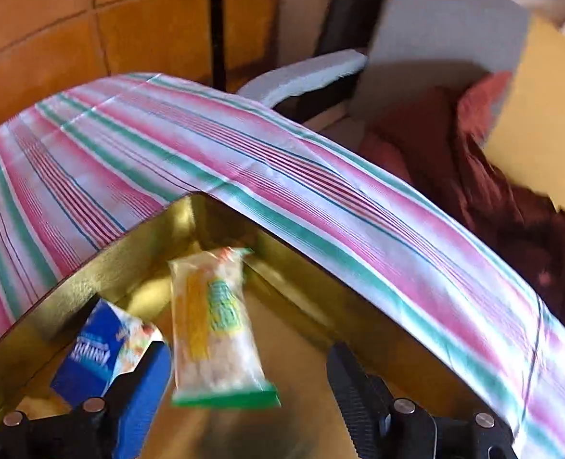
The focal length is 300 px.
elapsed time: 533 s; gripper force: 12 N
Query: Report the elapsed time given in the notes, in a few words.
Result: 533 s
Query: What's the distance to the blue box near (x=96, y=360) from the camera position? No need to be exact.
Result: Estimated at 14 centimeters.
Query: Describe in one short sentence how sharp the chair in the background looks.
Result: The chair in the background looks blurry.
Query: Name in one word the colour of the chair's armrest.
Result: Grey
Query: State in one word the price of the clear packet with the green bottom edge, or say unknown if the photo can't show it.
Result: Unknown
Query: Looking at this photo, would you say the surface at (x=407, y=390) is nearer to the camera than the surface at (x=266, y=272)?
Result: Yes
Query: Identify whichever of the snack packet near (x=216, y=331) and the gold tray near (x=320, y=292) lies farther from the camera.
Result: The gold tray is the more distant one.
